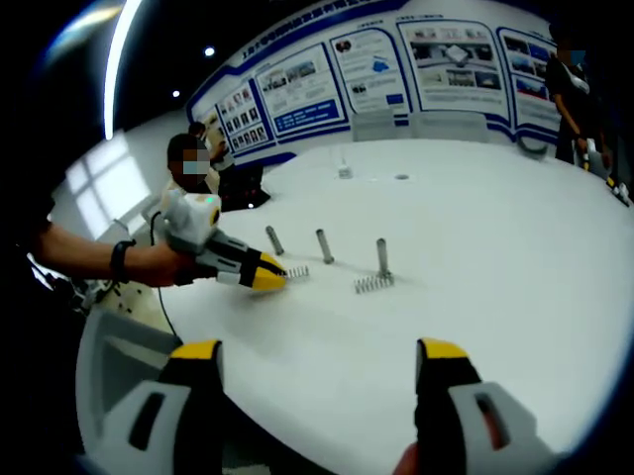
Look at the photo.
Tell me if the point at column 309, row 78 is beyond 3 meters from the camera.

No

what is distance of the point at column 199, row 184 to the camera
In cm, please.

90.2

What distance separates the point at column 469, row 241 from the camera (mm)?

265

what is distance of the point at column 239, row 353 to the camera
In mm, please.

224

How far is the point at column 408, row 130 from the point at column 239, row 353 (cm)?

226.2

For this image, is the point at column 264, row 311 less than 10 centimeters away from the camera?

No

